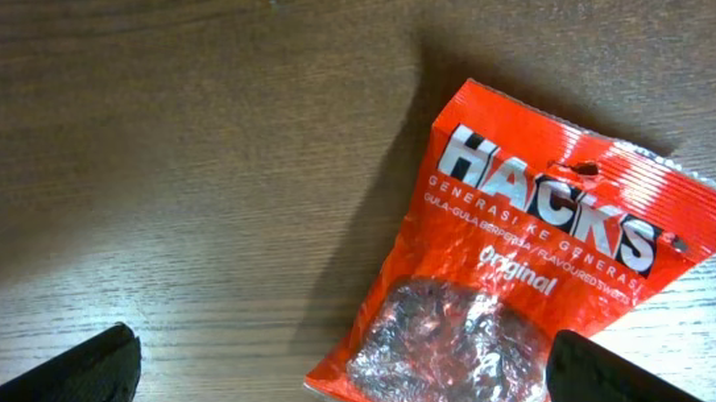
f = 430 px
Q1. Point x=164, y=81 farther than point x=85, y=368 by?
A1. ~10.1 cm

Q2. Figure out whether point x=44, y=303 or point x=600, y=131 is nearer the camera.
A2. point x=600, y=131

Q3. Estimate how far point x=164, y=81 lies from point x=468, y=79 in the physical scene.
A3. ~12.3 cm

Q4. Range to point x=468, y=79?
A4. ~15.4 cm

